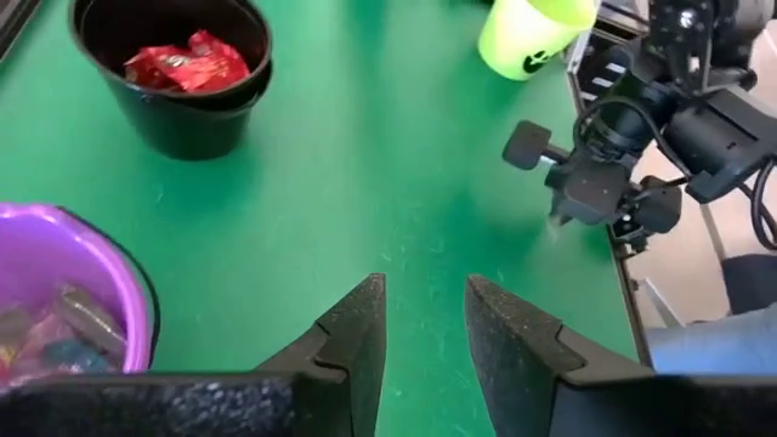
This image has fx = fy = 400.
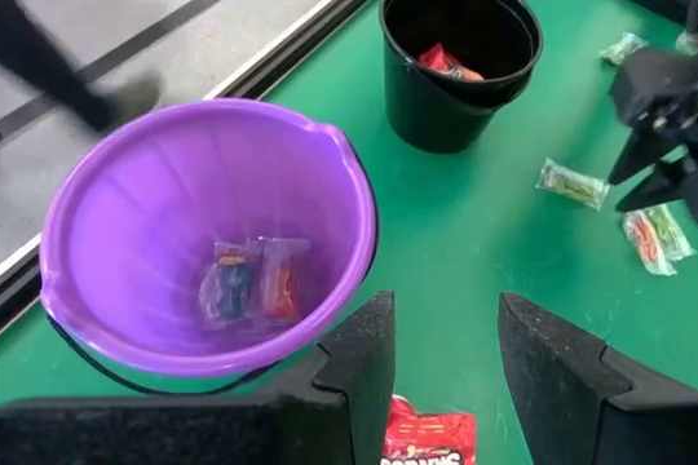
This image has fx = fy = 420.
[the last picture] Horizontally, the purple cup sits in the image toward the left.
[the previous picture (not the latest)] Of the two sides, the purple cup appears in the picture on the left.
